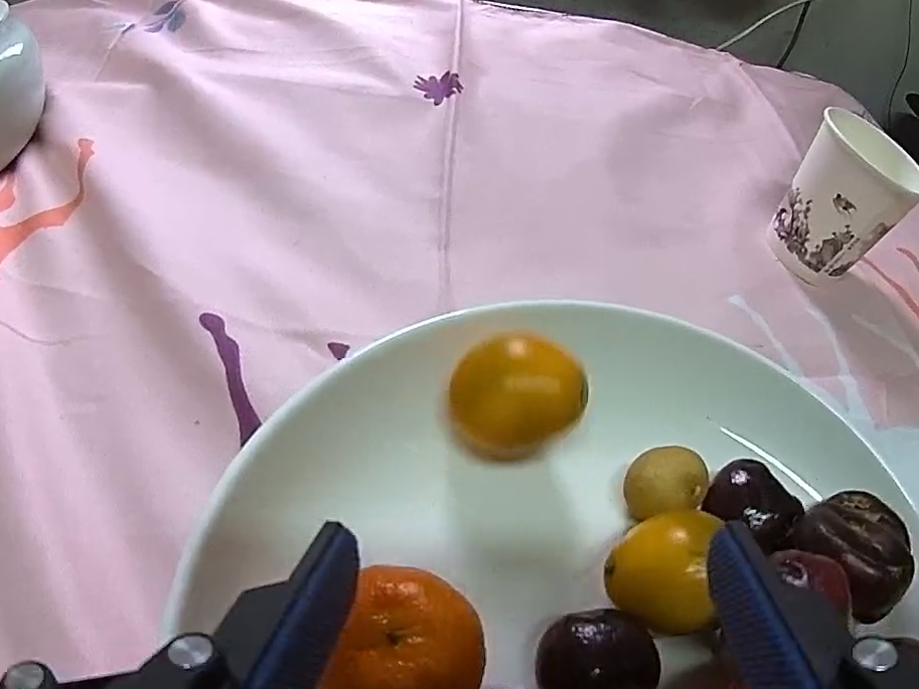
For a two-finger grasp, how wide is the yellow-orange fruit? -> The yellow-orange fruit: about 0.043 m.
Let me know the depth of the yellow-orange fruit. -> Approximately 0.179 m.
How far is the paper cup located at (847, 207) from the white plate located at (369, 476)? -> 0.258 m or so.
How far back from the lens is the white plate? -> Around 0.177 m.
